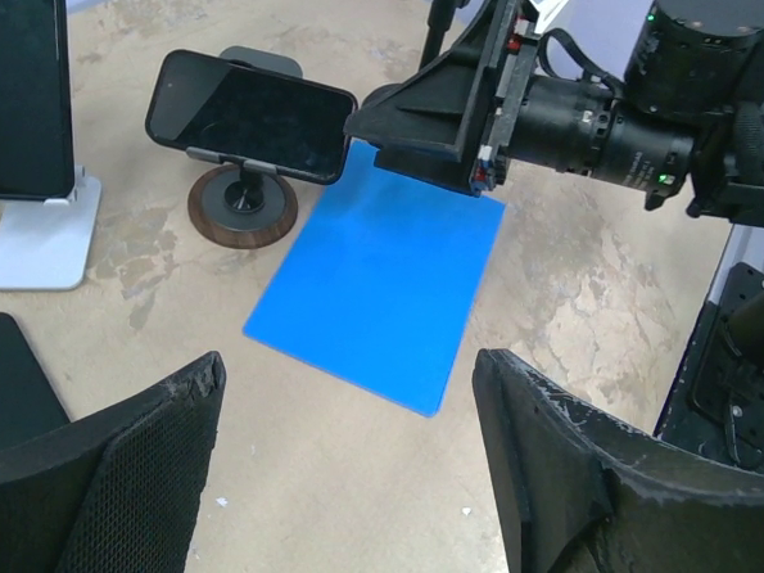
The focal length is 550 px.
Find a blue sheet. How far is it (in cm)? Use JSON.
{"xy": [364, 306], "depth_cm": 45.3}
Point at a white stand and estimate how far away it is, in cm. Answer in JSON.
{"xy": [39, 252], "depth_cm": 41.2}
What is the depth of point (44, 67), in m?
0.353
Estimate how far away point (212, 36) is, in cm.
60.9
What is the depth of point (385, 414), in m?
0.409
